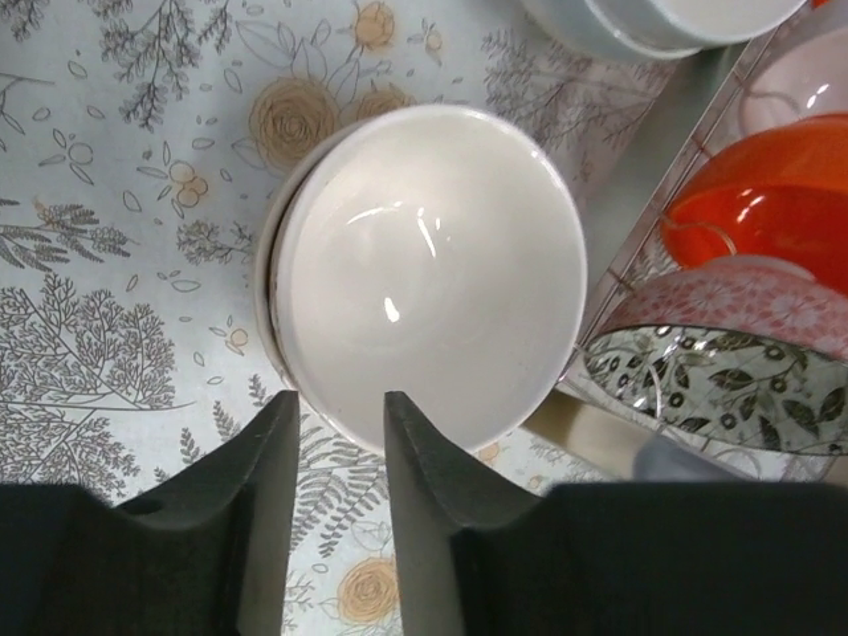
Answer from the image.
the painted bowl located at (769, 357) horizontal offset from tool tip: right 20.2 cm
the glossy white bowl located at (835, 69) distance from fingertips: 26.7 cm
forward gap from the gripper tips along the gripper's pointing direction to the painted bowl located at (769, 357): 8.1 cm
